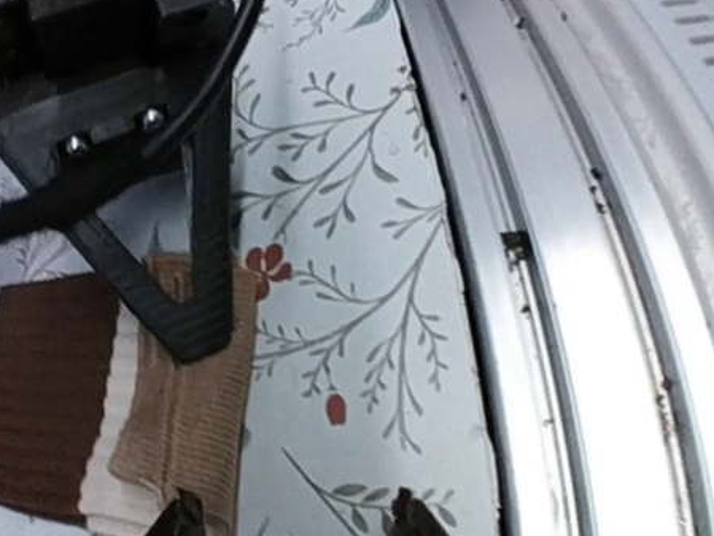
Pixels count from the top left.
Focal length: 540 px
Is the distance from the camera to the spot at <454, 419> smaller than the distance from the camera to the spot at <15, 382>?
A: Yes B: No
A

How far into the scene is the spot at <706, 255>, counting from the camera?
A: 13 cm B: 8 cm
A

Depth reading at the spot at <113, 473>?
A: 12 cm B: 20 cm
A

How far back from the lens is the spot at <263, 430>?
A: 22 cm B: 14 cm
B

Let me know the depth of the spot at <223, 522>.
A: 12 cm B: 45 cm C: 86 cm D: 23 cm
A

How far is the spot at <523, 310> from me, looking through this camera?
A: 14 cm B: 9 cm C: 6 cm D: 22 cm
A

